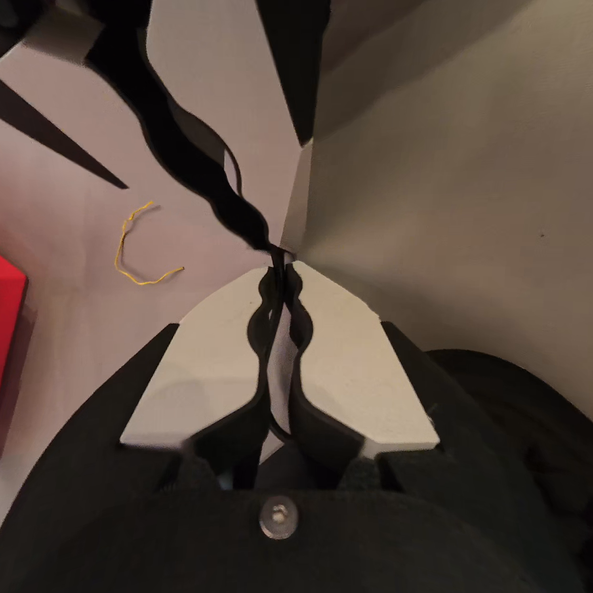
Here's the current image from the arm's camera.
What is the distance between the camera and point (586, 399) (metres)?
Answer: 0.122 metres
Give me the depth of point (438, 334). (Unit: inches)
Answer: 5.2 inches
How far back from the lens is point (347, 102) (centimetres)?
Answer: 12.9 centimetres
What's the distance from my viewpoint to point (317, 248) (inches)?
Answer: 5.6 inches
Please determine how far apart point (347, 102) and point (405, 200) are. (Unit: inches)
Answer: 1.8 inches
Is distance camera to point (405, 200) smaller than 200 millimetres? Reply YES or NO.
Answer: YES
